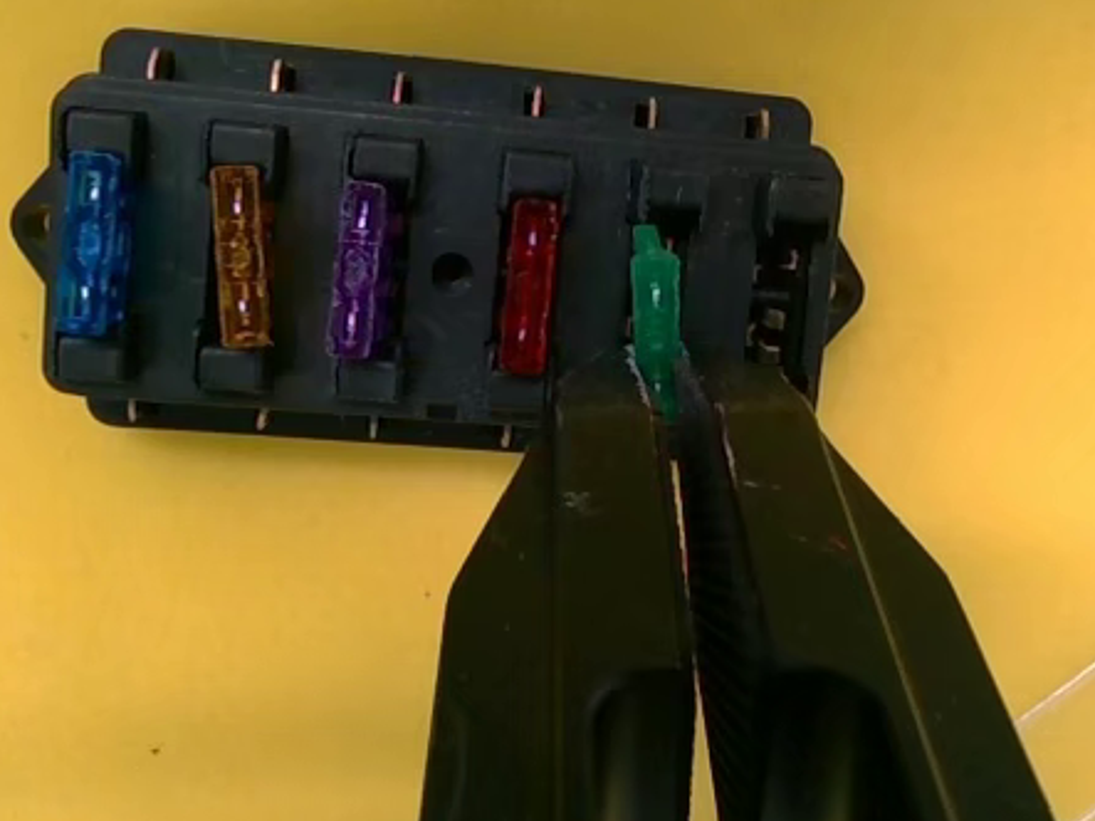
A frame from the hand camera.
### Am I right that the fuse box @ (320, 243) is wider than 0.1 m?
No.

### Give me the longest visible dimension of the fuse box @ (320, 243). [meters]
Somewhere around 0.110 m.

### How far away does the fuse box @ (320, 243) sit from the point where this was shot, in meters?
It's about 0.112 m away.

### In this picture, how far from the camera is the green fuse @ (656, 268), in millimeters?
Approximately 105 mm.

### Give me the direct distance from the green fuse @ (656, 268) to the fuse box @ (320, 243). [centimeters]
It's about 3.9 cm.

